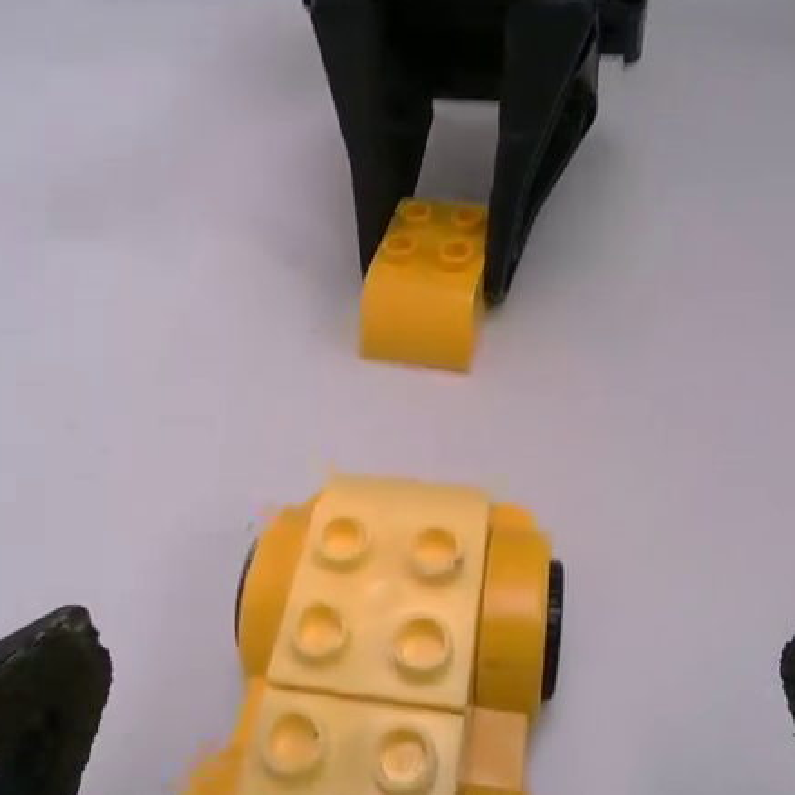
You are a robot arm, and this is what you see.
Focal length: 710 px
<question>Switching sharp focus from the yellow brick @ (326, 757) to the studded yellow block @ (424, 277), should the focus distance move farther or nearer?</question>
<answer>farther</answer>
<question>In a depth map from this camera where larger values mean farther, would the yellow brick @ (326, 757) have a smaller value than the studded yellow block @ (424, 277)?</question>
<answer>yes</answer>
